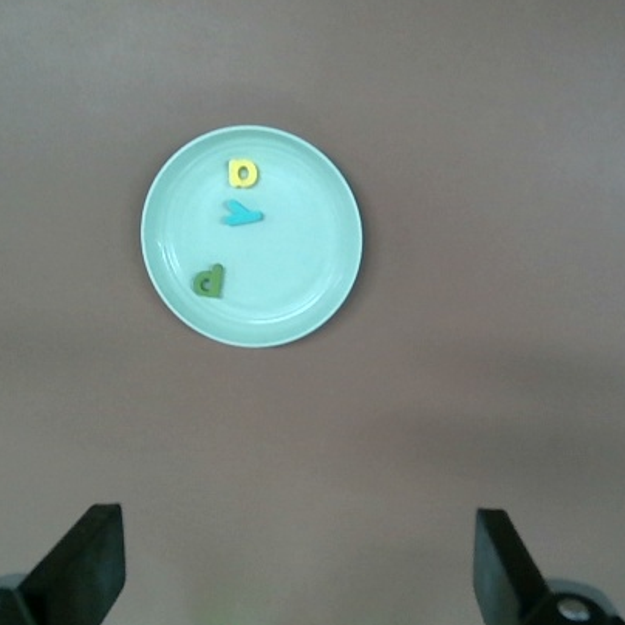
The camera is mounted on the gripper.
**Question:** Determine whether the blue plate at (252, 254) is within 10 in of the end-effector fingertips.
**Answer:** Nope

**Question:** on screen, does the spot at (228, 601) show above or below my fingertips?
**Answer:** Below

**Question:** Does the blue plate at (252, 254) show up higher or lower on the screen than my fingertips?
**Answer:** Higher

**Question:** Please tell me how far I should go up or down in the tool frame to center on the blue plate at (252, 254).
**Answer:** 2.3 in up

